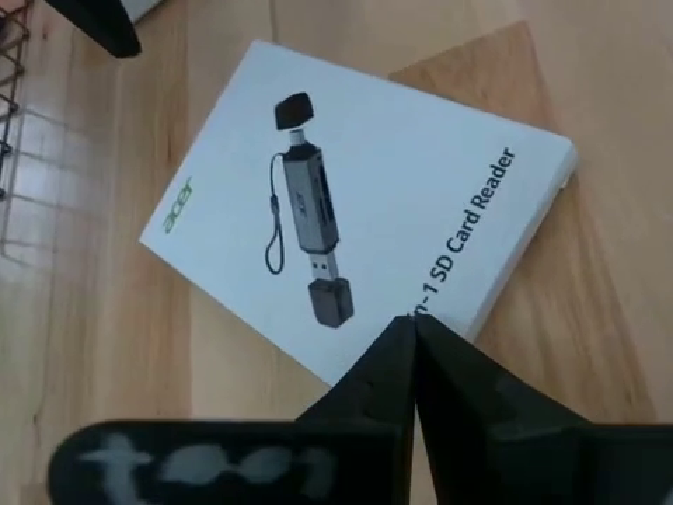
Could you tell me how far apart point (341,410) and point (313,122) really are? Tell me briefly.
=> Roughly 10.3 cm.
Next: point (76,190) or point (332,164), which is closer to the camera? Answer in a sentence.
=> It's point (332,164).
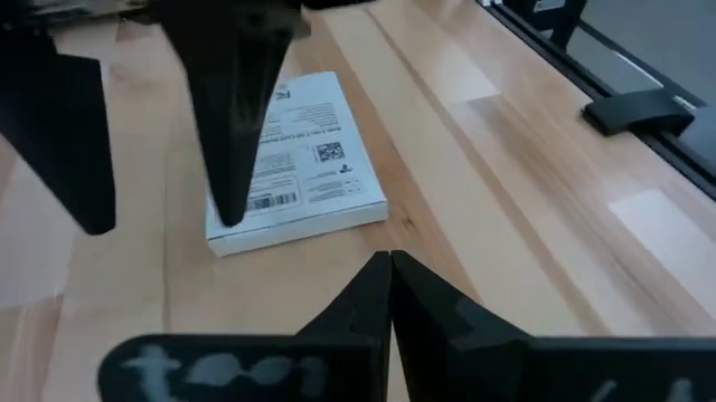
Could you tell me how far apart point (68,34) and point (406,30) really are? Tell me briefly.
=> Roughly 29.2 cm.
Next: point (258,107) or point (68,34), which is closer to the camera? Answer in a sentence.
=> It's point (258,107).
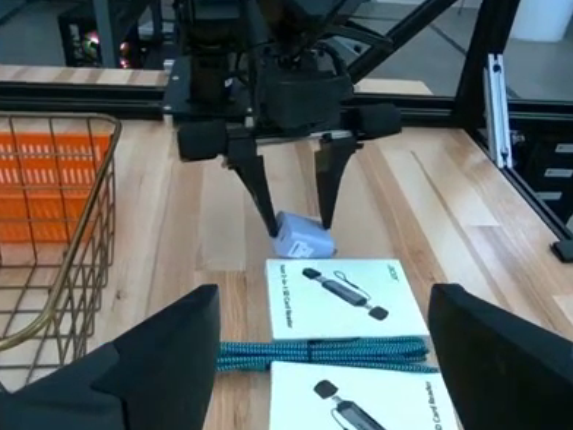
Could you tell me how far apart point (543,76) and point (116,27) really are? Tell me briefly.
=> Roughly 286.9 cm.
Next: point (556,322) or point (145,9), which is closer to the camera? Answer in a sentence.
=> It's point (556,322).
